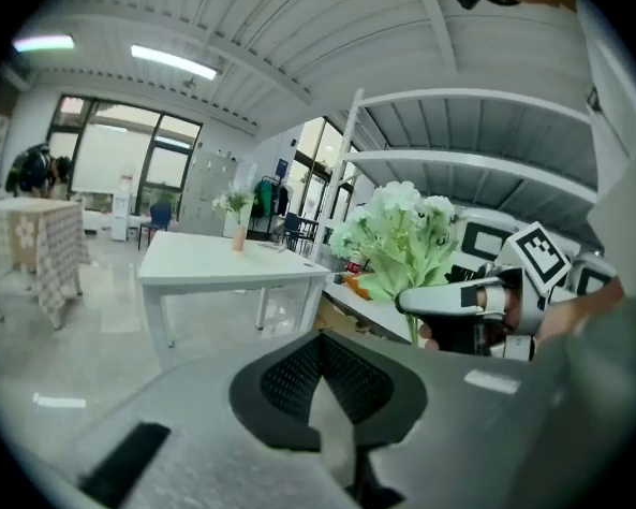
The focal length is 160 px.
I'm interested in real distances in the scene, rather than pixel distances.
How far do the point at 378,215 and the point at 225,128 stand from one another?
435.9cm

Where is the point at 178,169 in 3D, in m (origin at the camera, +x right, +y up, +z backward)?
(-3.115, 1.899, -2.679)

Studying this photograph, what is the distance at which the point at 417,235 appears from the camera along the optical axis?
0.183 metres

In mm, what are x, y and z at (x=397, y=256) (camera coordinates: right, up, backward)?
(97, -2, -186)

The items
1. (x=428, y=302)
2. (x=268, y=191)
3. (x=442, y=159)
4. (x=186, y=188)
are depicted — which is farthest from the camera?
(x=268, y=191)

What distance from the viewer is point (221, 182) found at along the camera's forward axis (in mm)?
2839

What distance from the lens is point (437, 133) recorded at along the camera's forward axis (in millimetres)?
852

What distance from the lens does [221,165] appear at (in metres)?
2.732

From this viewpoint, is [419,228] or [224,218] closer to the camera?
[419,228]

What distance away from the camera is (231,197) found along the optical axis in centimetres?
68.7

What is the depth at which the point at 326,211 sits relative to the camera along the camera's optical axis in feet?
3.221

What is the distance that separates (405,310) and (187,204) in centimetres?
366.4

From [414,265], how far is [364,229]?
0.084 m

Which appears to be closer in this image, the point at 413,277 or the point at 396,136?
the point at 413,277

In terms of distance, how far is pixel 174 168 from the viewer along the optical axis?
2603mm

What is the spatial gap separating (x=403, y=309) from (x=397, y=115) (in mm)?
1310

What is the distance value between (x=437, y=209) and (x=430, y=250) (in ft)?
0.171

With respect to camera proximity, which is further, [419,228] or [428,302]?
[419,228]

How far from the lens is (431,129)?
2.758ft

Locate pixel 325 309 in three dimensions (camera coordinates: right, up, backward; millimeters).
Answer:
(50, -363, -1029)

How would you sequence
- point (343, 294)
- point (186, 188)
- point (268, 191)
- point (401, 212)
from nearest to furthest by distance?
1. point (401, 212)
2. point (343, 294)
3. point (186, 188)
4. point (268, 191)

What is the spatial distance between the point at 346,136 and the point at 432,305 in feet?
3.629

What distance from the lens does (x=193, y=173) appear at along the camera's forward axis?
2425 millimetres
